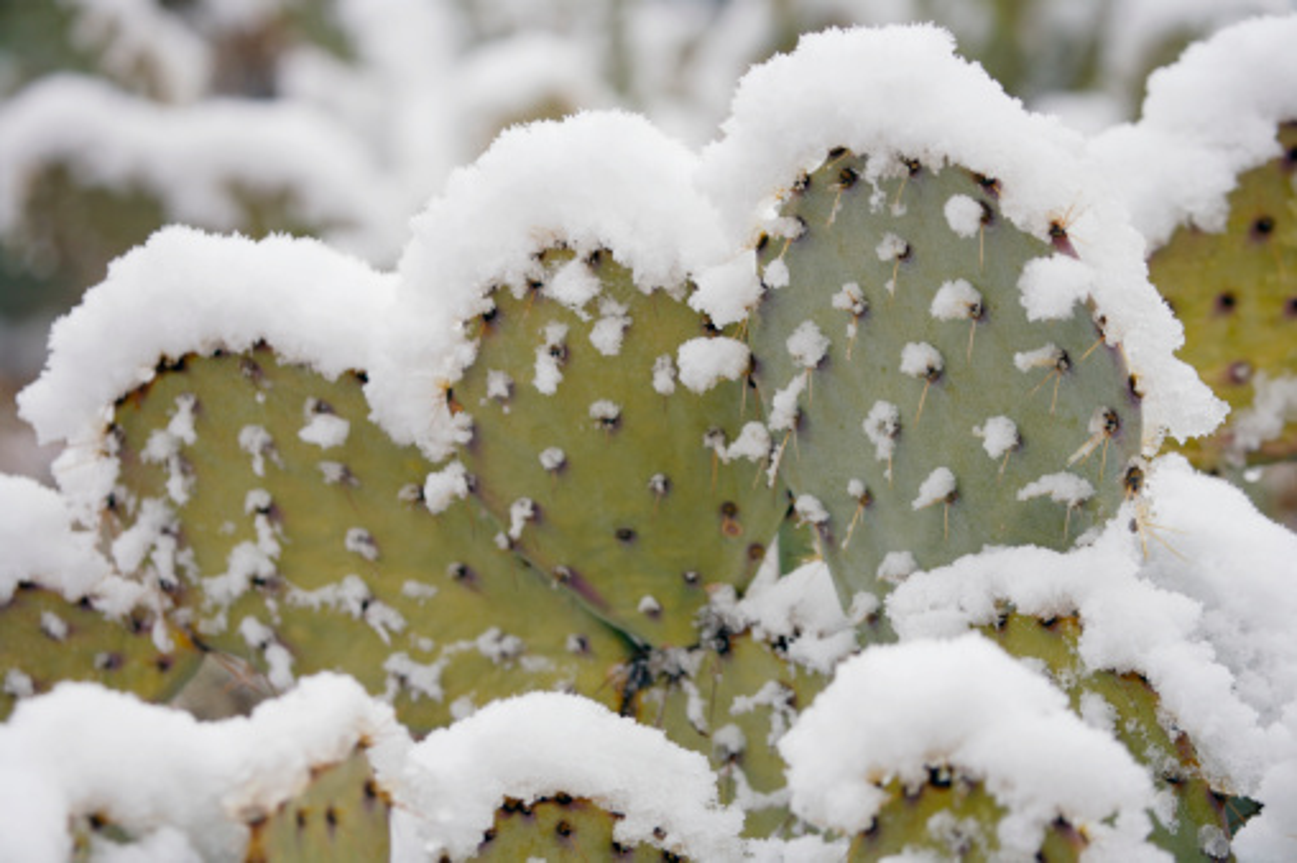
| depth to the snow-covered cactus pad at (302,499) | 61.6 centimeters |
